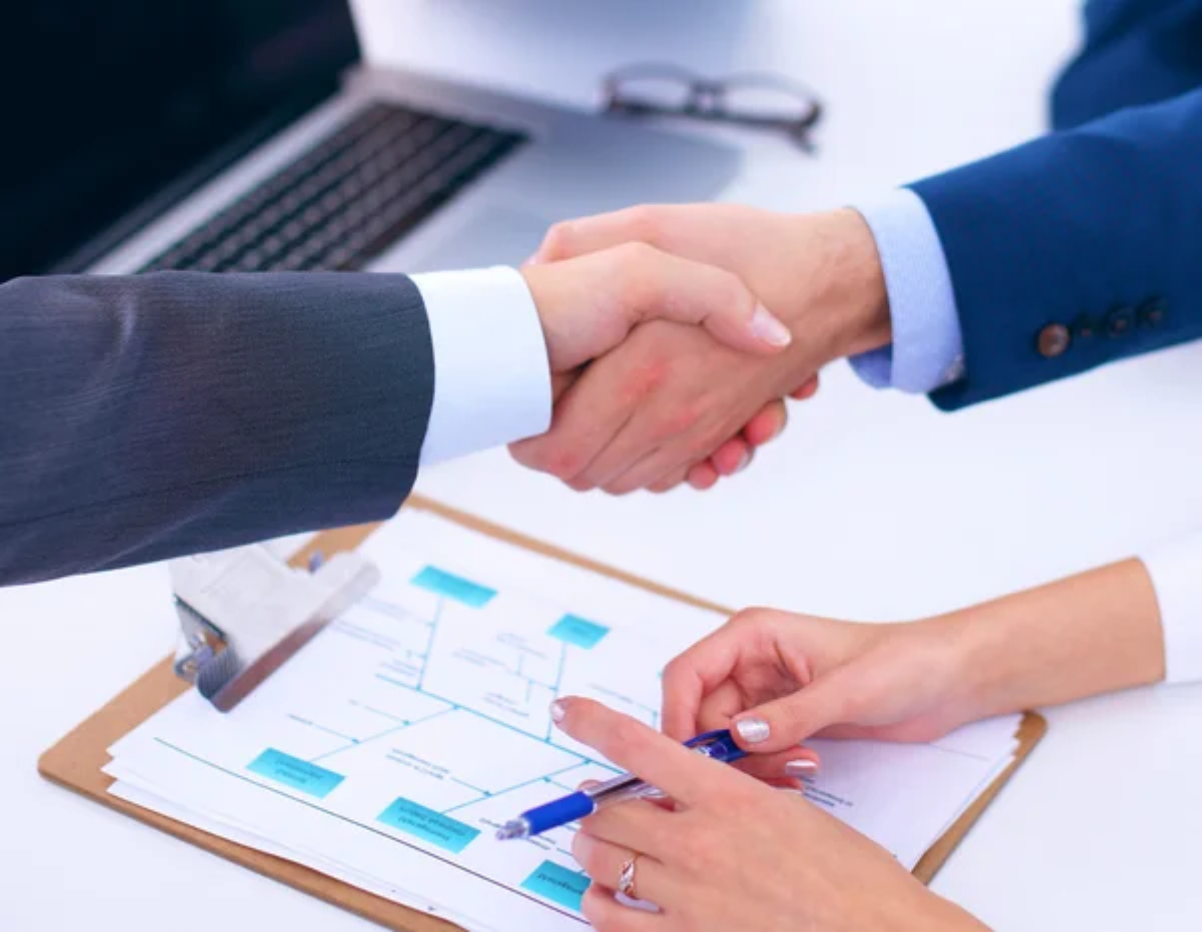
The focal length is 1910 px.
**Question:** Give me the depth of the metal clipboard clip.
**Answer:** About 70.4 centimetres

**Question:** Give me the depth of the laptop keyboard.
**Answer:** About 91.3 centimetres

**Question:** Give me the depth of the eyeglasses.
**Answer:** About 102.0 centimetres

**Question:** Give me the depth of the clipboard.
**Answer:** About 63.0 centimetres

**Question:** Give me the depth of the surface at column 173, row 67.
**Answer:** About 91.2 centimetres

**Question:** Give me the depth of the surface at column 950, row 704.
**Answer:** About 66.9 centimetres

